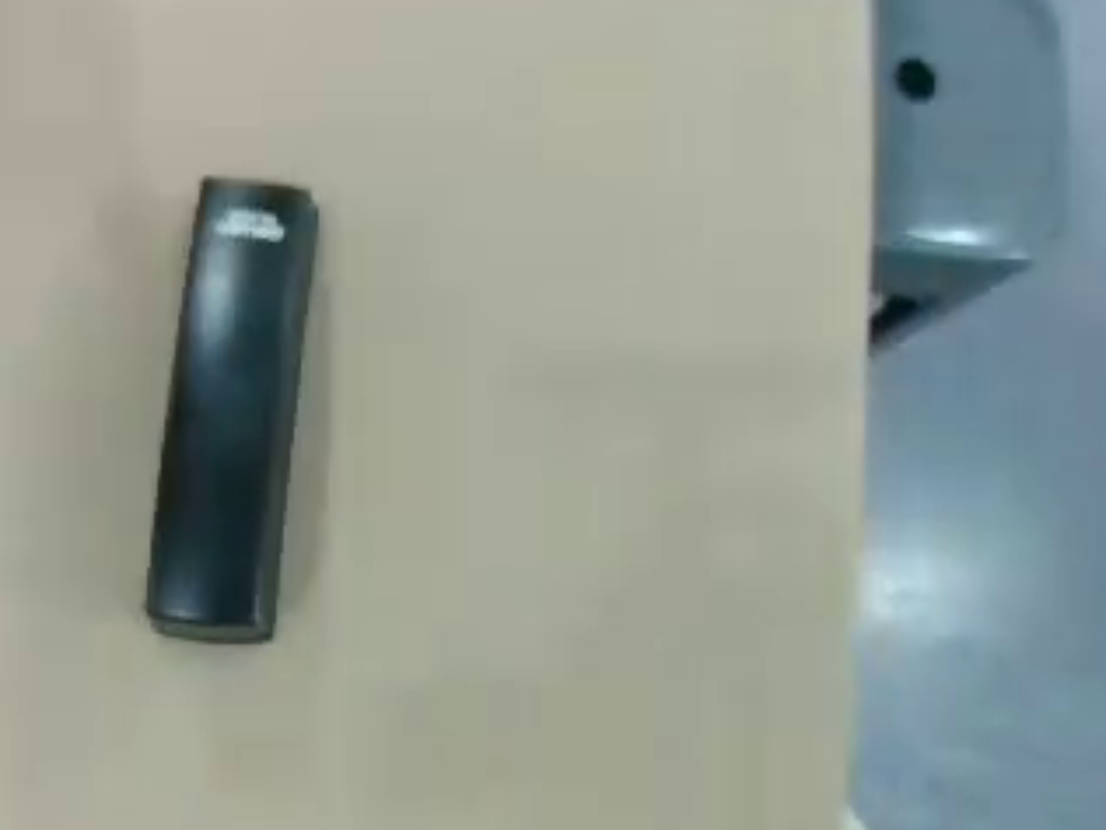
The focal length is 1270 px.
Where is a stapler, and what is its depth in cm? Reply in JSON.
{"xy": [236, 411], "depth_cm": 28.5}
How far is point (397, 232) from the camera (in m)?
0.335
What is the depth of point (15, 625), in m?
0.319
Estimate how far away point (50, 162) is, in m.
0.311
